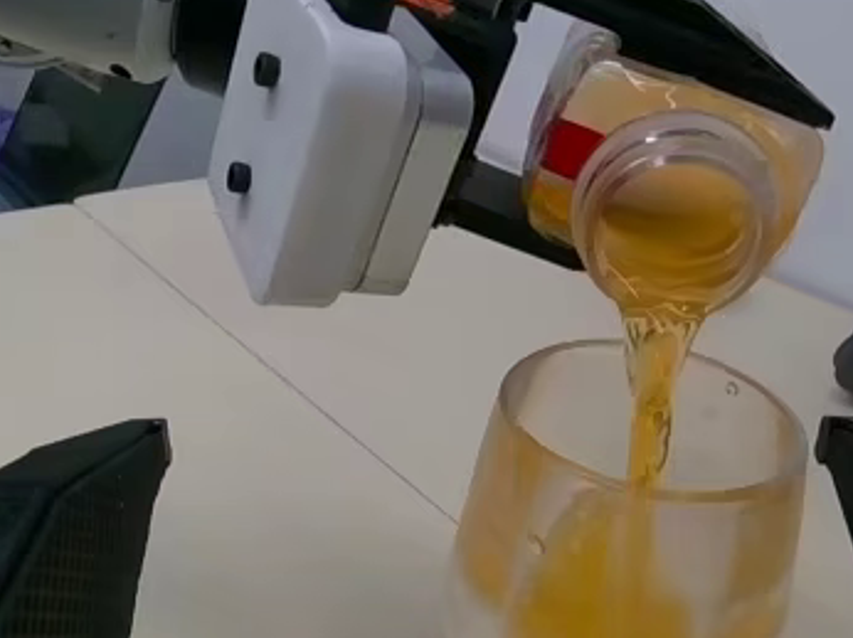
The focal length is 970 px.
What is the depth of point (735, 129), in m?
0.182
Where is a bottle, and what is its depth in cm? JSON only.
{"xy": [674, 183], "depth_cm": 17.8}
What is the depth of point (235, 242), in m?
0.168
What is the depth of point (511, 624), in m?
0.197
